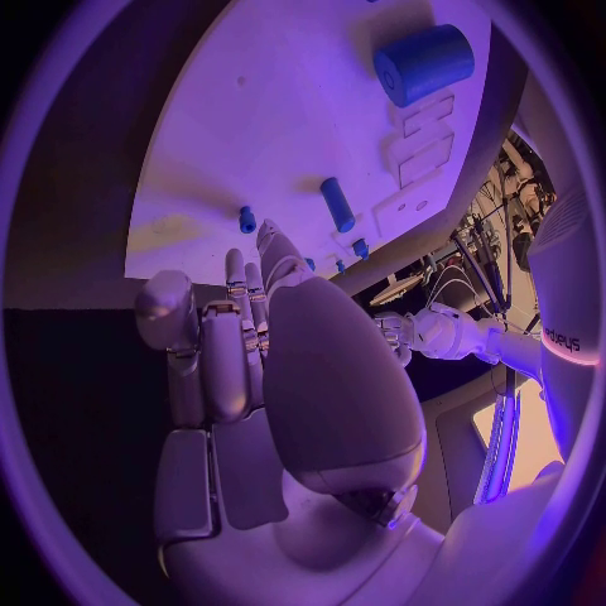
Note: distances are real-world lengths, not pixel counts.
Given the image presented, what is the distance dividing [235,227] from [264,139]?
81 millimetres

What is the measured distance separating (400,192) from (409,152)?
8.0cm

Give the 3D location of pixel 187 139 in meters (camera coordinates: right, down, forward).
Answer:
(-0.066, -0.078, 0.070)

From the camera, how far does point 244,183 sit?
0.117 metres

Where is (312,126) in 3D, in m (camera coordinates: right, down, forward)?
(0.010, -0.098, 0.093)

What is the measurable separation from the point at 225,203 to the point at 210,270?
9.8 cm

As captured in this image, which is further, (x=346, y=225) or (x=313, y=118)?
(x=346, y=225)

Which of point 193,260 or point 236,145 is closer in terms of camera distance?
point 236,145

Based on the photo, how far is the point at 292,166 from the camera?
0.389 feet

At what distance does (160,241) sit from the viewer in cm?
12.4

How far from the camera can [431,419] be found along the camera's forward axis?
2044 mm

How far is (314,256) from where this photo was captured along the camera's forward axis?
0.909 ft

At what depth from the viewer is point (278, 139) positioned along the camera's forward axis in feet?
0.312

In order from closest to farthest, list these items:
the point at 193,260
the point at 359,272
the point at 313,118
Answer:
the point at 313,118 → the point at 193,260 → the point at 359,272

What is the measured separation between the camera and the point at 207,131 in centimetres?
7.3

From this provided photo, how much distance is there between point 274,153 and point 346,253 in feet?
0.743

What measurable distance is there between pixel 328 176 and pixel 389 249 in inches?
12.94

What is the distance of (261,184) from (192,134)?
0.211 ft

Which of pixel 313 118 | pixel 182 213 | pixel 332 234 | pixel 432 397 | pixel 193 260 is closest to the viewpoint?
pixel 313 118

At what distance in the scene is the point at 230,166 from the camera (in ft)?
0.326

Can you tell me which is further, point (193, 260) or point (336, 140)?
point (193, 260)

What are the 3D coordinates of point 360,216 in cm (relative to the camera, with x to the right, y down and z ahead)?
(8.4, -9.4, 21.0)

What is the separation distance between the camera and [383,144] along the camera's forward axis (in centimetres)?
11.6
